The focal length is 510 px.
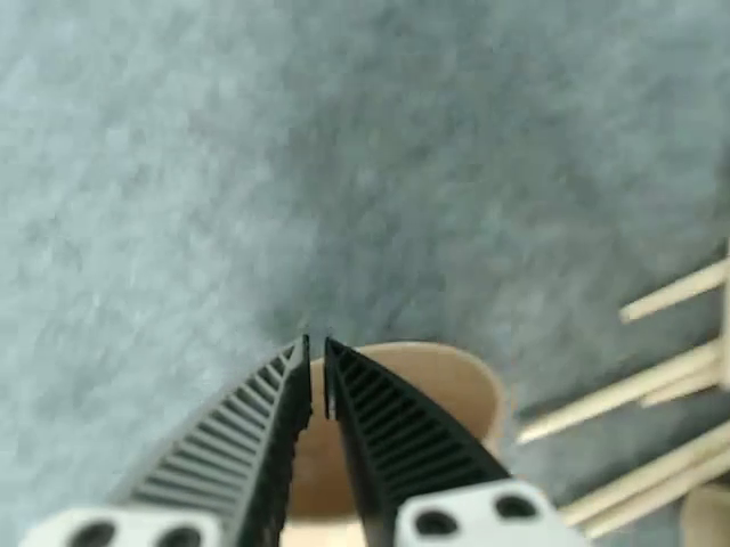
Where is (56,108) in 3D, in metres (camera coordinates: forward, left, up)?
(0.168, 0.100, 0.054)

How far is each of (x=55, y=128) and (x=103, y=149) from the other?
1.8 centimetres

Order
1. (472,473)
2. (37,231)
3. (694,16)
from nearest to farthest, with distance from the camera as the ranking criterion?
(472,473), (694,16), (37,231)

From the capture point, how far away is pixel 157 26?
0.157 m

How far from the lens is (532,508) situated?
0.075m

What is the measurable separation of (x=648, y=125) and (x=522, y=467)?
0.108 metres

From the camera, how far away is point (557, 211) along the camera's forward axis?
0.481 feet

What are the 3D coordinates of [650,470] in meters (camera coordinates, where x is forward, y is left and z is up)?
(0.156, -0.087, -0.060)

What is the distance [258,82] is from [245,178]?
2.9 centimetres

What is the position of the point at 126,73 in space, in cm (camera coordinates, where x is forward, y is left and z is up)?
(16.1, 7.4, 6.2)

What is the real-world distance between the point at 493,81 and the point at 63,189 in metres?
0.142

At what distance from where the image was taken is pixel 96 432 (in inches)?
7.59

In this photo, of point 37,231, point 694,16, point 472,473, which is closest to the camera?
point 472,473

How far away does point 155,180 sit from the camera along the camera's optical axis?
0.167m

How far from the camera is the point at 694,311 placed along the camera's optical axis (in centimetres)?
14.6

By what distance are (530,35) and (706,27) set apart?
0.044m

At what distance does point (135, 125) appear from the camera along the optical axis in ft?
0.540

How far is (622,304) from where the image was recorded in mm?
149

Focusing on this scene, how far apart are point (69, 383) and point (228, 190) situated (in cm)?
9.8

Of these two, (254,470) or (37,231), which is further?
(37,231)

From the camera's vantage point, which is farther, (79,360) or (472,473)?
(79,360)

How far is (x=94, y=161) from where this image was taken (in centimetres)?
17.0

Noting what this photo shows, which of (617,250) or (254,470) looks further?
(617,250)
